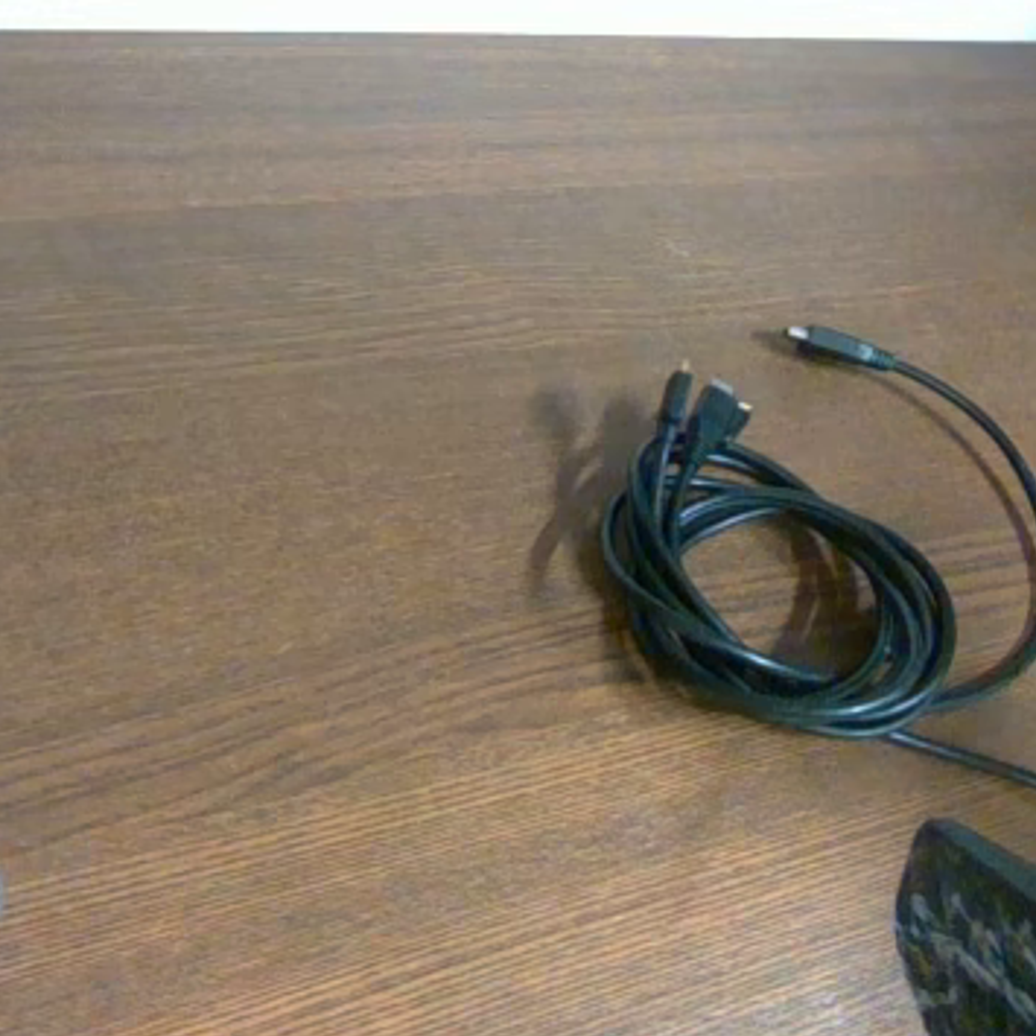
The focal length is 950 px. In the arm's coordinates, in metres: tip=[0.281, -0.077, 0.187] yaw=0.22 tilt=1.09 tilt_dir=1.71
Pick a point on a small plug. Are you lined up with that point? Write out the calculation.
Small plug: at (824, 339)
Spot straight below the gripper: below the picture
Gap right in the picture ≈ 0.200 m
Gap up in the picture ≈ 0.305 m
Picture right, in the arm's axes = (cos(yaw), sin(yaw)) = (cos(0.22), sin(0.22)) = (0.976, 0.218)
Picture up, in the arm's axes = (-sin(yaw), cos(yaw)) = (-0.218, 0.976)
Move = gap right * picture right + gap up * picture up = 0.200 * (0.976, 0.218) + 0.305 * (-0.218, 0.976) = (0.129, 0.341) m
Goal = tip + move = (0.281, -0.077) + (0.129, 0.341) = (0.410, 0.264) m
Length of the move = sqrt(0.129^2 + 0.341^2) = 0.365 m
Lined up (within 0.02 m)? 0.365 >= 0.02, so no
